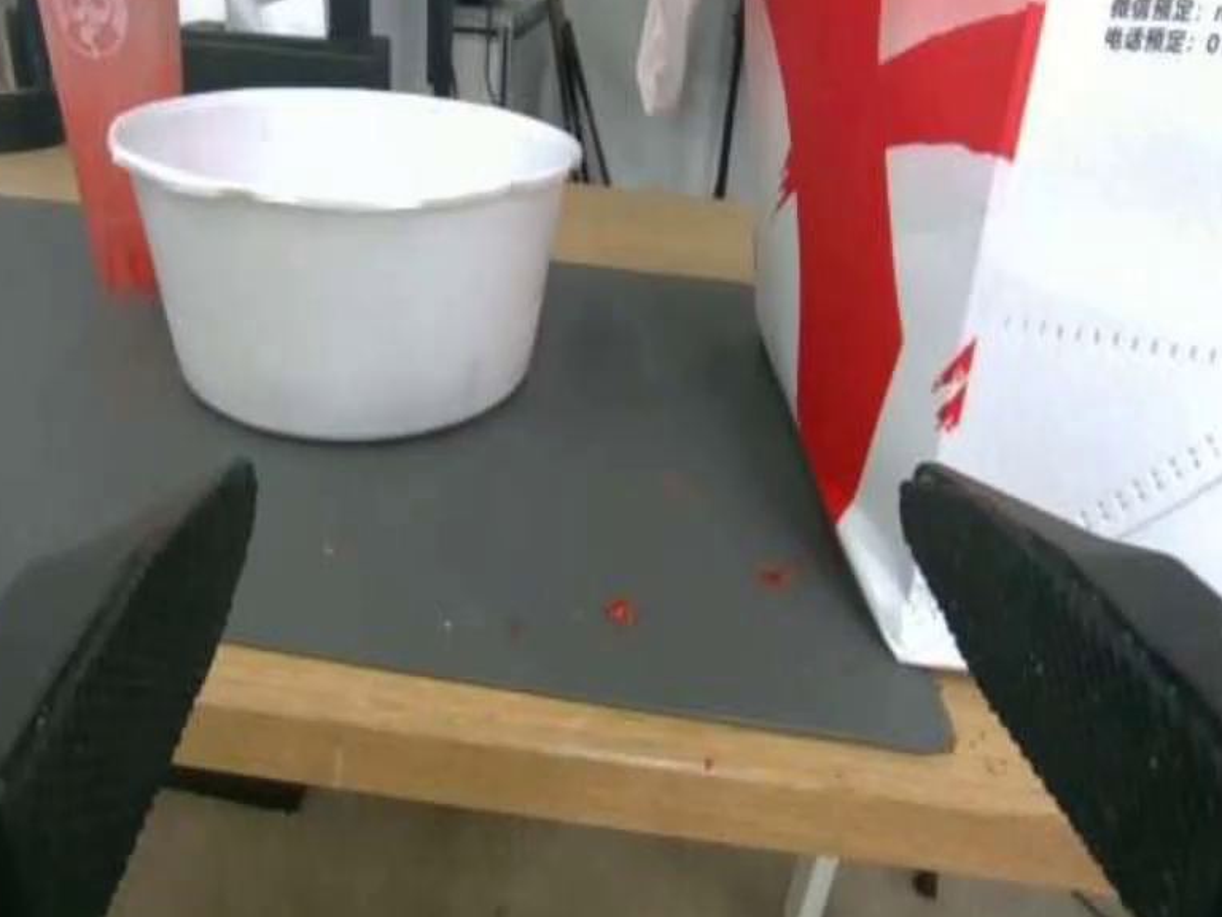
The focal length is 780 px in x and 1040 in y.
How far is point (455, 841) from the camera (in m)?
1.140
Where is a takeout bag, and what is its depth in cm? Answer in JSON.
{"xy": [1020, 230], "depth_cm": 22.9}
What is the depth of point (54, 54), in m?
0.437
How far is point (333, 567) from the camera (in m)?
0.290
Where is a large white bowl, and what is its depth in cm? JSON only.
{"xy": [344, 253], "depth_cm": 31.5}
